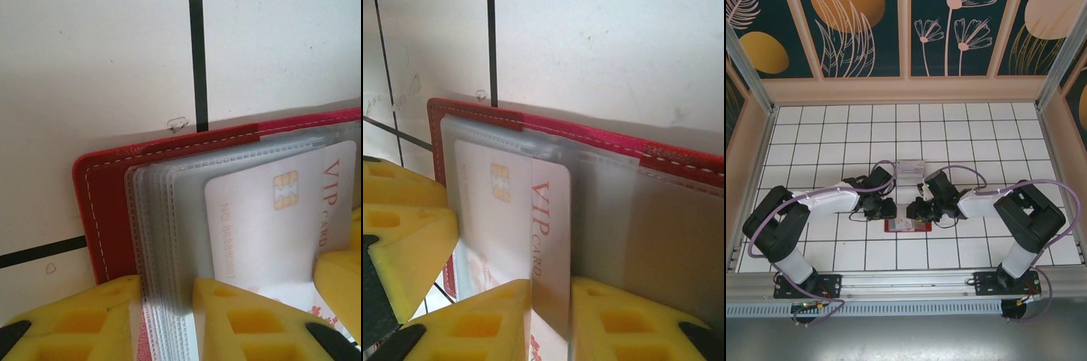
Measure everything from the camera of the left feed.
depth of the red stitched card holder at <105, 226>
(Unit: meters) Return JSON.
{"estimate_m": 0.08}
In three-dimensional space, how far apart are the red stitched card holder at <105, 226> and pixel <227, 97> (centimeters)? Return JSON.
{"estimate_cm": 5}
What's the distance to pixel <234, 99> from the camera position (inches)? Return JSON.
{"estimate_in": 4}
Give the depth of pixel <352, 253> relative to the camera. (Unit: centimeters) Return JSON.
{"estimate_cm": 10}
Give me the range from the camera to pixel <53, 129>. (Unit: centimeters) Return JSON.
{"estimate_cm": 7}
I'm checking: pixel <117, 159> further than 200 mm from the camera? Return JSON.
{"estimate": false}
